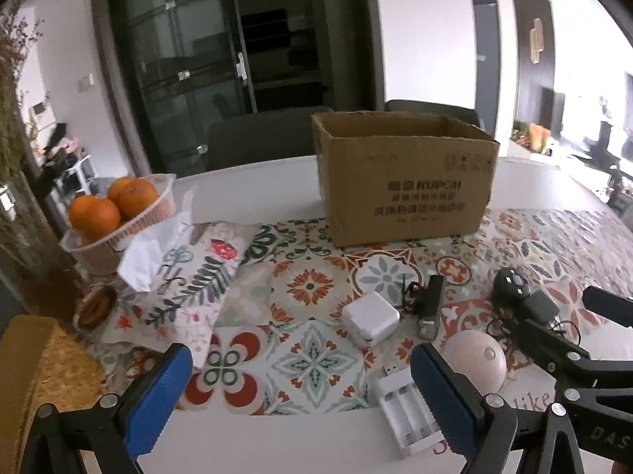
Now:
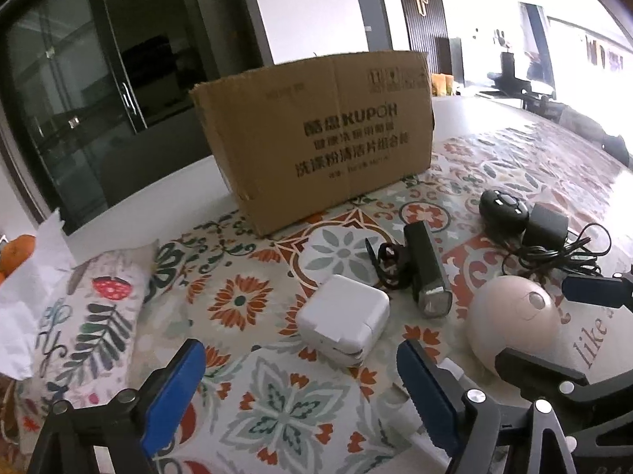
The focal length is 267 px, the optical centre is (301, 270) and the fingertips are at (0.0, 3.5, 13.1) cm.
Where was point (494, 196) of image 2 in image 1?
[507, 273]
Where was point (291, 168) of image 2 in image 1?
[371, 209]
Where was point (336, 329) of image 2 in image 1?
[362, 323]
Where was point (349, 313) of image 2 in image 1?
[373, 317]
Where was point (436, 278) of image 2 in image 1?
[432, 315]
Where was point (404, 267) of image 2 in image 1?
[418, 302]
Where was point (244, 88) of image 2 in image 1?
[353, 148]
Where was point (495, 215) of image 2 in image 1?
[500, 288]
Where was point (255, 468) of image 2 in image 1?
[286, 387]
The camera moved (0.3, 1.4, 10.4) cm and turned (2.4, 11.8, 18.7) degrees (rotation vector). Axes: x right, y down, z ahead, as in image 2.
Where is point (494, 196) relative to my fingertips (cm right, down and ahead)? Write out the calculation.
Match in image 1: (507, 273)
Lens distortion: too large to triangulate
Depth ≈ 19.5 cm
Right of the camera ≈ 18.1 cm
Down from the camera ≈ -7.0 cm
From the fingertips = (right, down, depth) - fingertips = (18.1, -7.0, 19.5) - (0.0, 3.5, 13.1) = (18.1, -10.5, 6.4) cm
Would the fingertips close on that exact spot? no
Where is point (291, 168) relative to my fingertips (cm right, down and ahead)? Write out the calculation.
Match in image 1: (371, 209)
Lens distortion: small
Without the rotation = (371, 209) rotated by (-2.4, -11.8, -18.7) degrees = (295, 212)
Parallax in y = 212 - 168 = 44 px
Pixels from centre = 212 - 270 = -58 px
Depth = (focal length * move down - pixels from centre * move ahead) / parallax = (267 * 1.4 - (-58) * 10.4) / 44 = (373.8 - (-603.2)) / 44 = 977 / 44 = 22.2 cm
Right of the camera ≈ -0.9 cm
Down from the camera ≈ -8.9 cm
From the fingertips = (right, down, depth) - fingertips = (-0.9, -8.9, 22.2) - (0.0, 3.5, 13.1) = (-0.9, -12.4, 9.1) cm
Would the fingertips close on that exact spot? no
